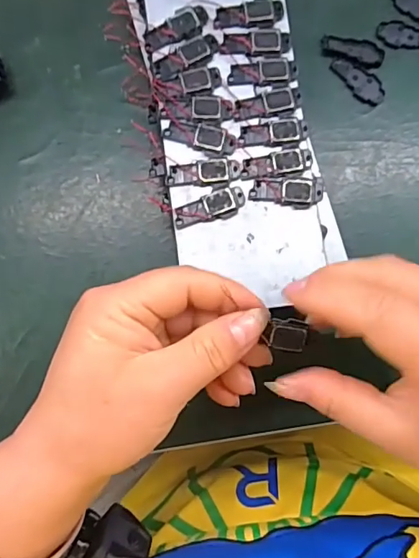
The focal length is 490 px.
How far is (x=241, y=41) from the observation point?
276 millimetres

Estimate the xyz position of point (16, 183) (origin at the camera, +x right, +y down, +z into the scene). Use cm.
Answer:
(-11.5, -5.7, 29.9)

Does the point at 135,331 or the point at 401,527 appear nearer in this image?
the point at 135,331

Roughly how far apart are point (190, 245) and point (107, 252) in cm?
5.7

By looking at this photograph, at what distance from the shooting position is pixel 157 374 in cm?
19.5

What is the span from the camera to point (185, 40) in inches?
10.88

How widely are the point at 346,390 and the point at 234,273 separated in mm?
89

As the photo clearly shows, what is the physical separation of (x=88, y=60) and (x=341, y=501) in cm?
31.7

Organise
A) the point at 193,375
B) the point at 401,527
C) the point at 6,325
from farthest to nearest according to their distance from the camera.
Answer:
the point at 6,325
the point at 401,527
the point at 193,375

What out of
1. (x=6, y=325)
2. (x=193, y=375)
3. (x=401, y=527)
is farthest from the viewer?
(x=6, y=325)

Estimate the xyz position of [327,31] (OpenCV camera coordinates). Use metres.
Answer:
(0.074, -0.154, 0.303)

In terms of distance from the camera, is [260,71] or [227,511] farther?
[227,511]

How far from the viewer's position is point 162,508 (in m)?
0.340

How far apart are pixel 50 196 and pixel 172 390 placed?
159 mm

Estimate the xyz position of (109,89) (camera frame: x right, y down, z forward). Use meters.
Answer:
(-0.061, -0.117, 0.306)

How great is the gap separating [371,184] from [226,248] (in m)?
0.103

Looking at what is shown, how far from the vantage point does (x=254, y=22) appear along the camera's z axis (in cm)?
27.7

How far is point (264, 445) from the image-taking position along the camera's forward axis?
393 millimetres

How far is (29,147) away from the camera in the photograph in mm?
303

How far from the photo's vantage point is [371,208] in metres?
0.293

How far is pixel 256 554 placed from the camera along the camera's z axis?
240 millimetres

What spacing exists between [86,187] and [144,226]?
4.2 cm

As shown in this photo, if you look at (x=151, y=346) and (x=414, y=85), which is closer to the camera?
(x=151, y=346)
